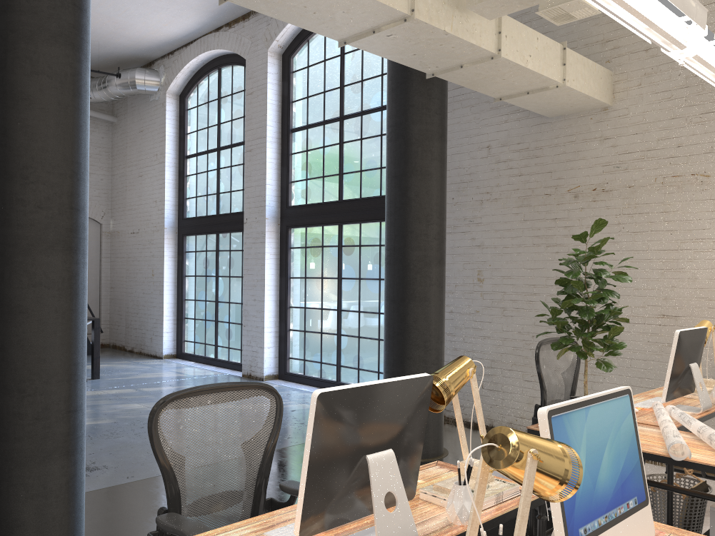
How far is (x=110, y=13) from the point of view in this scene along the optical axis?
31.4ft

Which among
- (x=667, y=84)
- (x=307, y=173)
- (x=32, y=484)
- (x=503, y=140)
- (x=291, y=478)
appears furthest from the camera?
(x=307, y=173)

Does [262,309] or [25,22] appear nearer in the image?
[25,22]

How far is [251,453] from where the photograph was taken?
2549 millimetres

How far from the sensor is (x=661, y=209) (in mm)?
5160

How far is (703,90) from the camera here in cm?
496

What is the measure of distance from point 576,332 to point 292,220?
20.4 ft

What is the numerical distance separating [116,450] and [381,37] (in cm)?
399

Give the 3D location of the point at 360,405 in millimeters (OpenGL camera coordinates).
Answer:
(8, -383, -1762)

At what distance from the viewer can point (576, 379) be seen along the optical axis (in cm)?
447

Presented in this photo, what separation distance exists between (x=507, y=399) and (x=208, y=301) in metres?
6.11

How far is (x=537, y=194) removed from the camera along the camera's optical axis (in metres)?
5.97

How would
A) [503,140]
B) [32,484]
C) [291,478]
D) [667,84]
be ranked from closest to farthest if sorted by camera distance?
1. [32,484]
2. [291,478]
3. [667,84]
4. [503,140]

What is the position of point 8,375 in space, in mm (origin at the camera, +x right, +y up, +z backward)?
(-1706, -523, -3083)

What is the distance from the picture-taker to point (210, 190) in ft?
35.3

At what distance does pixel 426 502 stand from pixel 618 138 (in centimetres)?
425

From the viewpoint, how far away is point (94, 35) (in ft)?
34.2

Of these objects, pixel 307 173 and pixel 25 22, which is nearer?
pixel 25 22

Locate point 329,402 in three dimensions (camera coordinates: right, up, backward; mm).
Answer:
(-74, -358, -1685)

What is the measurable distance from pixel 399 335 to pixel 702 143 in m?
2.81

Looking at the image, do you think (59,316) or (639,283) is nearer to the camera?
(59,316)

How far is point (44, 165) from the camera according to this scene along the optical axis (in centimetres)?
315

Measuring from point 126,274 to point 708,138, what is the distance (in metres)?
10.4
